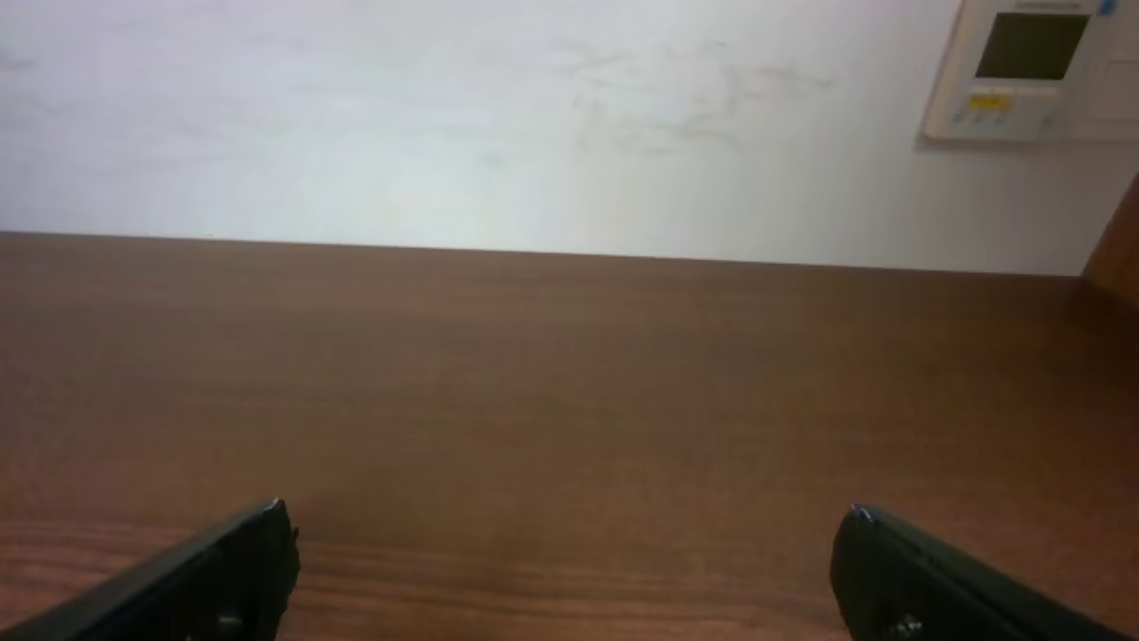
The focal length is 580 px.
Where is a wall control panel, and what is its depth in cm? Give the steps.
Position in the image: (1031, 66)
Endpoints: (942, 71), (1095, 71)
Apparent span = 1095 - 942 = 153 px
Physical span ≈ 14.2 cm
Distance = focal length * physical span / apparent span = 580 * 14.2 / 153 = 53.8 cm
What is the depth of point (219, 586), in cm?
7.4
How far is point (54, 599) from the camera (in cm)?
26.4
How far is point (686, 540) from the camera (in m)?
0.306
